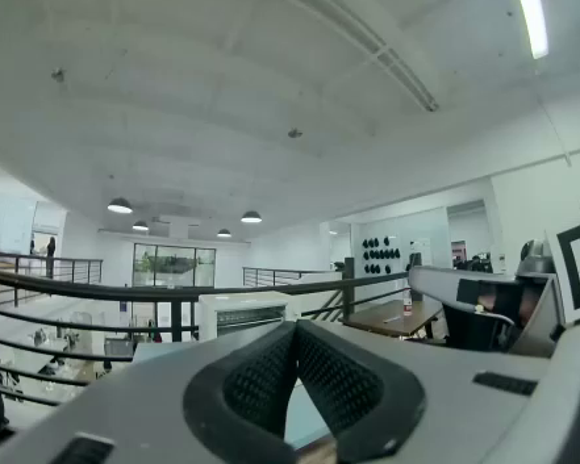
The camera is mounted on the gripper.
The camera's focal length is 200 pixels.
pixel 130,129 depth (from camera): 2.70 metres
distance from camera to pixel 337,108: 2.83 metres
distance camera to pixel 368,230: 5.42 metres
